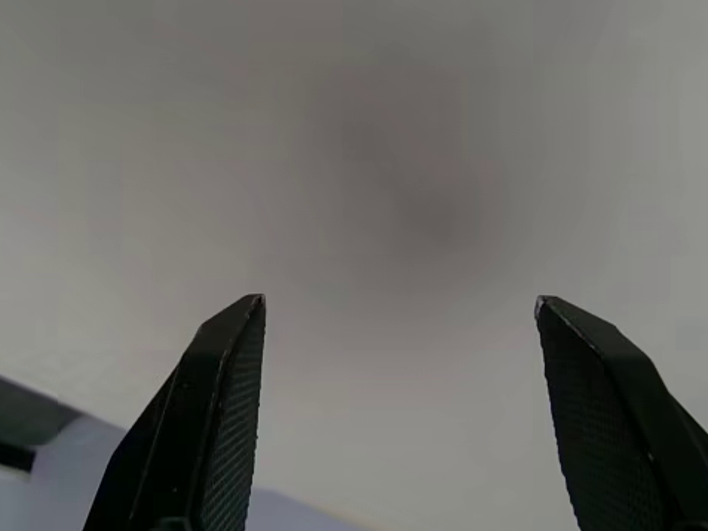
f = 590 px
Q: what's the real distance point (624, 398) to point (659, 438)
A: Roughly 6 millimetres.
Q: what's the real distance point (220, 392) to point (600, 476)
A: Roughly 52 millimetres.
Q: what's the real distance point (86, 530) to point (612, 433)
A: Roughly 63 millimetres.
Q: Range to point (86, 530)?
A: Maybe 62 millimetres.
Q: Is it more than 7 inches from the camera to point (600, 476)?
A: No.
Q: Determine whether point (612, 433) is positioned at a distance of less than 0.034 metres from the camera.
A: No.
